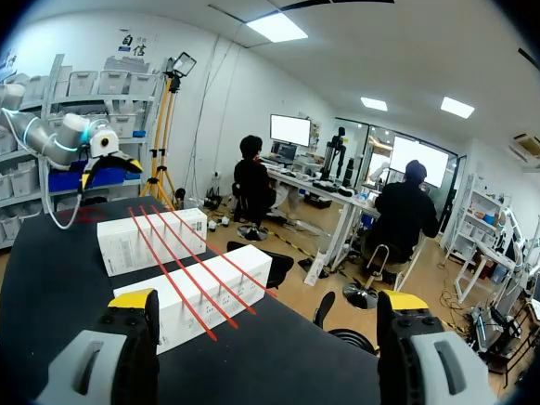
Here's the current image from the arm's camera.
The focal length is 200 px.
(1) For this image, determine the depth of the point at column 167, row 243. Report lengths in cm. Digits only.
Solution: 41.1
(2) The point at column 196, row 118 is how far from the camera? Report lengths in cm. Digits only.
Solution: 244.6
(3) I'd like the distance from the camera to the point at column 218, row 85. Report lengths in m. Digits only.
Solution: 2.488
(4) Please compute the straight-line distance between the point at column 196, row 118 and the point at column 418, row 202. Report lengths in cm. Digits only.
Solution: 275.0
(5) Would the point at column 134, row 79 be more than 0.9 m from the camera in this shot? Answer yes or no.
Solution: yes
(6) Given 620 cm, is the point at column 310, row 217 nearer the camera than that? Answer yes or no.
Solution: yes
